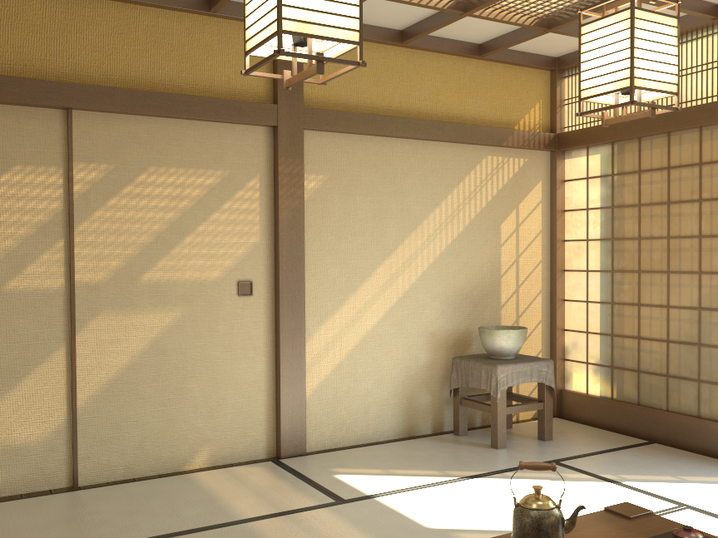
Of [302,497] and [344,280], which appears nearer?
[302,497]

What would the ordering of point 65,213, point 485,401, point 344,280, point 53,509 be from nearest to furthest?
point 53,509, point 65,213, point 344,280, point 485,401

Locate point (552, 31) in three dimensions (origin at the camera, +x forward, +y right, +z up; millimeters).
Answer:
(5102, 1333, 1643)

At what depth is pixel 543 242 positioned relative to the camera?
6168mm

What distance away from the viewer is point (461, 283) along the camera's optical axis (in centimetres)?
575

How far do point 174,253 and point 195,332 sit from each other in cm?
52

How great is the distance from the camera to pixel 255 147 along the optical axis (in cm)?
491

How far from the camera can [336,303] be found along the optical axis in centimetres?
521

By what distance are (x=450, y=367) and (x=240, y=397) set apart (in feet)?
5.61

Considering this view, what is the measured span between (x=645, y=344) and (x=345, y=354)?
2241 mm

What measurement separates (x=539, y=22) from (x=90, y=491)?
4138 millimetres

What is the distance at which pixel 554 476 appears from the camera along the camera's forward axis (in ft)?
14.7

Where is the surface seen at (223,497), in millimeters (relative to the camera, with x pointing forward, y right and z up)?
(4130, -760, -1283)

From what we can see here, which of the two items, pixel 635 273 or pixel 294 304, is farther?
pixel 635 273

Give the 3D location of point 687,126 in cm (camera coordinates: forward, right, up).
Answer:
(505, 225, 97)

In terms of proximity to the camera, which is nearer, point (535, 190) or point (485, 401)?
point (485, 401)

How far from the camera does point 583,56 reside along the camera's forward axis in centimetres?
242

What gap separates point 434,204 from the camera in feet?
18.4

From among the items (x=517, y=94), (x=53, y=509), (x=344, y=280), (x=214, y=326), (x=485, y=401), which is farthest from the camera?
(x=517, y=94)

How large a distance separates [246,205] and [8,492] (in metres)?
2.22

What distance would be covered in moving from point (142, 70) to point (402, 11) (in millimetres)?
1745

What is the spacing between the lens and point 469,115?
5771 mm

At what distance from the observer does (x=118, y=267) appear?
4484 mm
